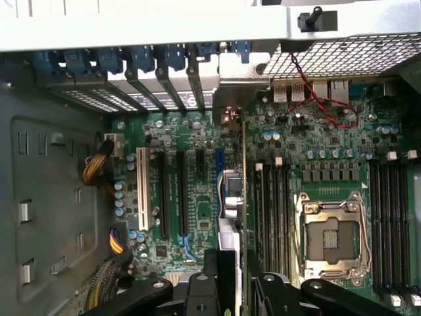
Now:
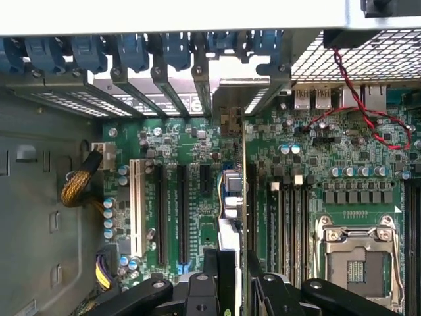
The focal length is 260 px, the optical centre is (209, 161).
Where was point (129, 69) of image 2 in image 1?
[139, 70]
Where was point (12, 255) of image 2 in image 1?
[50, 218]
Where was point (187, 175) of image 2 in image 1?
[185, 160]
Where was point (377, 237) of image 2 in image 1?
[347, 209]
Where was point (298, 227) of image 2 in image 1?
[280, 202]
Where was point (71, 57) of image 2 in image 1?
[95, 62]
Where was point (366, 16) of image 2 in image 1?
[301, 31]
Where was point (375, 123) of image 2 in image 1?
[342, 112]
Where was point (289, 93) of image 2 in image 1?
[268, 89]
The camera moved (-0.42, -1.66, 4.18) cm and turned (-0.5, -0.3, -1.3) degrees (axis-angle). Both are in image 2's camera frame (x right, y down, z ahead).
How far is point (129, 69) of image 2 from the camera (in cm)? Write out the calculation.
Same point in image 1: (139, 70)
Lens distortion: small
With the camera's turn undone = (139, 70) rotated by (0.5, 0.3, 1.3) degrees = (142, 66)
Shift in x = 142 − 129 = 13 px
Pixels from centre = 142 − 209 = -67 px
Depth = (focal length × move right − pixels from centre × move ahead) / shift = (260 × (-0.42) − (-67) × 4.18) / 13 = (-109.2 − (-280.06)) / 13 = 170.86 / 13 = 13.1 cm
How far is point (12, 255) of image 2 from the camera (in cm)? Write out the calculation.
Same point in image 1: (50, 218)
Lens distortion: small
With the camera's turn undone = (50, 218) rotated by (0.5, 0.3, 1.3) degrees = (51, 212)
Shift in y = 212 − 255 = -43 px
Pixels from centre = 212 − 161 = 51 px
Depth = (focal length × move down − pixels from centre × move ahead) / shift = (260 × (-1.66) − 51 × 4.18) / (-43) = (-431.6 − 213.18) / (-43) = -644.78 / (-43) = 15.0 cm
